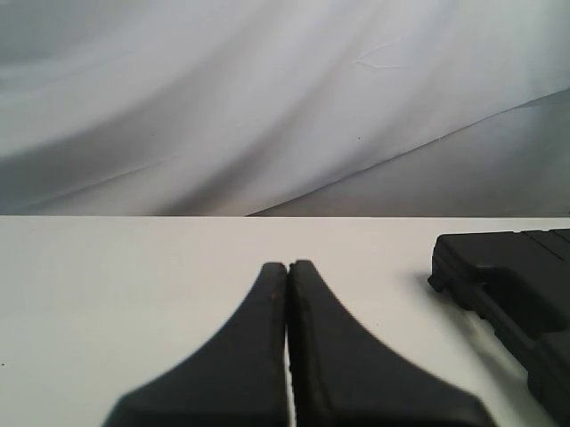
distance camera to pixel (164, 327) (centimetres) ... 46
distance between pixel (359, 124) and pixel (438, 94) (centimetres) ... 17
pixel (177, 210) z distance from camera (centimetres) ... 98
